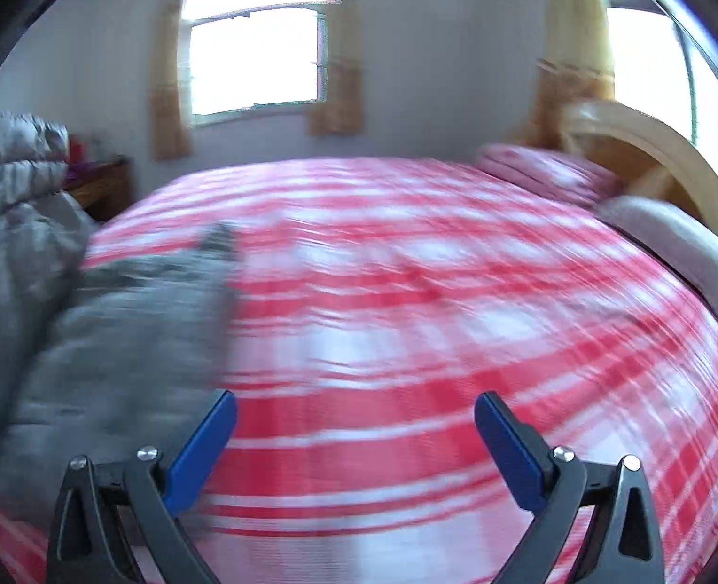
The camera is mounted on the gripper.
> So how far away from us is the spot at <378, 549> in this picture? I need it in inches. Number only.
3.7
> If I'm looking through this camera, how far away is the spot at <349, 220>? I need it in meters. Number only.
0.478
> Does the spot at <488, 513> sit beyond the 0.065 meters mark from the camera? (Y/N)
Y
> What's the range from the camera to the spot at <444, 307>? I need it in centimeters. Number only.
26.8
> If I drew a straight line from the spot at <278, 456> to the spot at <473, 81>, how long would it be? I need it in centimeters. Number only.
270.5
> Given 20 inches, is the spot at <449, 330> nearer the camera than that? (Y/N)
Y
